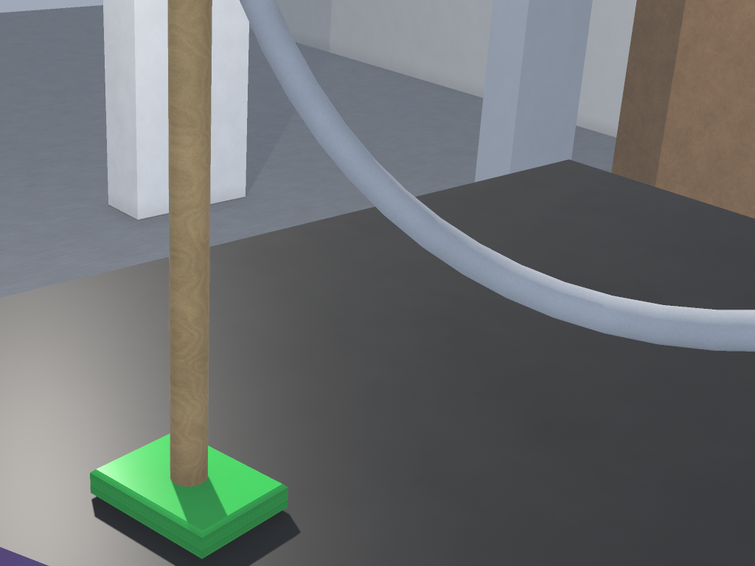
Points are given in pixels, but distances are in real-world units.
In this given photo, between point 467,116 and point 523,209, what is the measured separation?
303.5 cm

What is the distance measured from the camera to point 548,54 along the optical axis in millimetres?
2368

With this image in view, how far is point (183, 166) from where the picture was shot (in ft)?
1.569

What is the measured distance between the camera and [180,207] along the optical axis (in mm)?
486

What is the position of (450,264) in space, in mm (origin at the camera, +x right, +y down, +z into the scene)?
(26, -7, 409)

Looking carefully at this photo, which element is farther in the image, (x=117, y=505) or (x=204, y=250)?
(x=117, y=505)

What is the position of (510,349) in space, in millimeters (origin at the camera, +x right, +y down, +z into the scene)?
(84, 42, 731)

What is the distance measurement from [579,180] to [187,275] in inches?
25.37

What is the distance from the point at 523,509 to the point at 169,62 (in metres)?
0.270

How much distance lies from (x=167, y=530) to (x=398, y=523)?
10.7 cm

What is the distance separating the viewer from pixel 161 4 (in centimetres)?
266.6

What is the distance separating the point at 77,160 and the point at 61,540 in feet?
9.317

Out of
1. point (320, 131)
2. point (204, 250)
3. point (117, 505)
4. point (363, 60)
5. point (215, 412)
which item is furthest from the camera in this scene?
point (363, 60)

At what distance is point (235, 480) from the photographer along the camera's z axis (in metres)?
0.546

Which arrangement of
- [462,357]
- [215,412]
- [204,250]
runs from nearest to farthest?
[204,250] → [215,412] → [462,357]

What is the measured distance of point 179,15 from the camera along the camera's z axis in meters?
0.455

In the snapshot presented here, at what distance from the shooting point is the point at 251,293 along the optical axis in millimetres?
785

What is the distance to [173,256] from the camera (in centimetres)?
49.6

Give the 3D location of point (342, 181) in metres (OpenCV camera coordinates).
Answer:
(-0.097, -0.280, 3.210)

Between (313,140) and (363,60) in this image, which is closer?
(313,140)

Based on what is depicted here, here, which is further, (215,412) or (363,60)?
(363,60)

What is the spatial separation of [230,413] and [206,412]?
0.105m

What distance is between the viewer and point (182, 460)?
1.747ft
